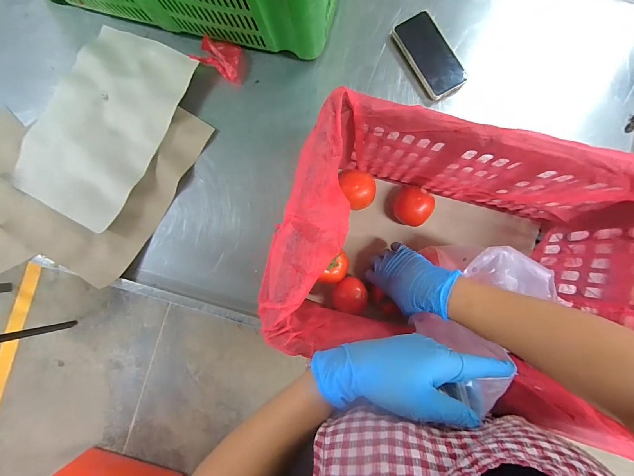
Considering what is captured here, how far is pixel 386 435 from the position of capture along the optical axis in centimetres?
21.4

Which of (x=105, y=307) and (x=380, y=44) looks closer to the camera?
(x=380, y=44)

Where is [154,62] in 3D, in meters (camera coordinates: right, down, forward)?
(-0.301, -0.324, 0.524)

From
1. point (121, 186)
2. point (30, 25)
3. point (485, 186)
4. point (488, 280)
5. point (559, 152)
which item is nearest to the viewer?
point (559, 152)

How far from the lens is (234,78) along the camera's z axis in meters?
0.543

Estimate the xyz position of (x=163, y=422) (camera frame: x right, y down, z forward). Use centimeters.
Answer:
(-72.9, 87.5, 134.7)

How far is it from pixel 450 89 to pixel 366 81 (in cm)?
15.7

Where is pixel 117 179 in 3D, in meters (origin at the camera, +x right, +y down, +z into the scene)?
(-0.368, -0.107, 0.523)

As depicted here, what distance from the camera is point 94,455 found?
125.8cm

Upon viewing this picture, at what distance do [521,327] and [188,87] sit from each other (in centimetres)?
63.1

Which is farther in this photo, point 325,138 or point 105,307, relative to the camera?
point 105,307

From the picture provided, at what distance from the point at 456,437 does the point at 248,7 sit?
0.588 meters

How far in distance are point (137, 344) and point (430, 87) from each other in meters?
1.554

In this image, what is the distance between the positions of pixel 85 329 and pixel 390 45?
5.744ft

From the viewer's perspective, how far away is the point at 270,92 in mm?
549

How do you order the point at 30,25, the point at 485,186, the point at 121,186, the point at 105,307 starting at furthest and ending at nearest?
1. the point at 105,307
2. the point at 30,25
3. the point at 121,186
4. the point at 485,186

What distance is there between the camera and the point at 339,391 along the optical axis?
240 mm

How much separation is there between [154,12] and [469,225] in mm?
664

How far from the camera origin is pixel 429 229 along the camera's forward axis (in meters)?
0.501

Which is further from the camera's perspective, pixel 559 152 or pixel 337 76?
pixel 337 76

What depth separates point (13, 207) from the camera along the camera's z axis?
0.527m

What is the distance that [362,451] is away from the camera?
0.202 metres

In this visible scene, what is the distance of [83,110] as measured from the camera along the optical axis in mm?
535
